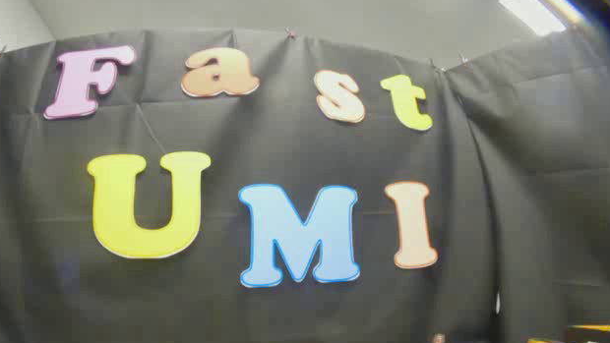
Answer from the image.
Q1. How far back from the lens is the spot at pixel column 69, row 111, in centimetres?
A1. Approximately 77.0 centimetres

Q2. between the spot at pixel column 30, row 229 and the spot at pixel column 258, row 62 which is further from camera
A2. The spot at pixel column 258, row 62

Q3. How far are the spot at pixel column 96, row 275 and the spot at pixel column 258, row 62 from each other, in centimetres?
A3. Approximately 93.1 centimetres

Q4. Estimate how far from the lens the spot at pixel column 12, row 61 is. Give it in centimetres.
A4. Approximately 75.1 centimetres

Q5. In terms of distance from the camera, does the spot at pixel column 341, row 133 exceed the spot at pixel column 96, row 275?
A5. Yep

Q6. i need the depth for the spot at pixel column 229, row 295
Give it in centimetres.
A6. Approximately 75.9 centimetres

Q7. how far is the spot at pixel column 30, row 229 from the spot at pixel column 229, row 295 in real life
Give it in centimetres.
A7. Approximately 62.5 centimetres

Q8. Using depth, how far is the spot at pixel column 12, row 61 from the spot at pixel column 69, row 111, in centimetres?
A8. Approximately 45.7 centimetres

